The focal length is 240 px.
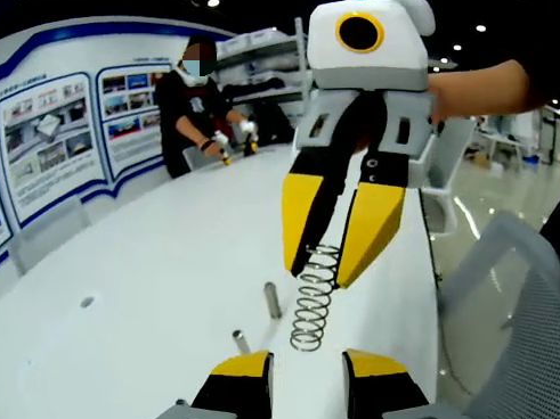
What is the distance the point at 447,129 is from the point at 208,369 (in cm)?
144.9

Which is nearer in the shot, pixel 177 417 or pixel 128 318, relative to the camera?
pixel 177 417

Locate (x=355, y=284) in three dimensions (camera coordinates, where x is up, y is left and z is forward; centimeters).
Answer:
(-11.3, -11.4, 34.3)

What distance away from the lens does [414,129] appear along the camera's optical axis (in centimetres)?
11.3

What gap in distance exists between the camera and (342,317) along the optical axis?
288 millimetres

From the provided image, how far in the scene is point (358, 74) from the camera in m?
0.133

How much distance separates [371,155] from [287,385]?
23.6 centimetres

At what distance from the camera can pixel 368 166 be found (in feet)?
0.358

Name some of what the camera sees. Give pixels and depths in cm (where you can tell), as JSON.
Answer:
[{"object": "grey mesh chair", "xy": [548, 337]}, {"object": "spring", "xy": [310, 307]}, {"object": "person", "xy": [200, 109], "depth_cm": 142.0}]

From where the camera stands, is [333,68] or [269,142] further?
[269,142]

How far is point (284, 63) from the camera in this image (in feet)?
10.080

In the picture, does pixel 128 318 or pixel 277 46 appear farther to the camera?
pixel 277 46

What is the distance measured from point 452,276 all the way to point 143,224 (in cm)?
82.1

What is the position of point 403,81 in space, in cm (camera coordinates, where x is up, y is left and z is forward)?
(8.4, -7.4, 12.3)

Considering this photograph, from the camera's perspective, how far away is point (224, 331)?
288 millimetres

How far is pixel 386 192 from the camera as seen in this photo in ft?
0.319

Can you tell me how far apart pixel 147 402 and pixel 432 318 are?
0.382m

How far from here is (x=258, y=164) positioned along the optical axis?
1.246m
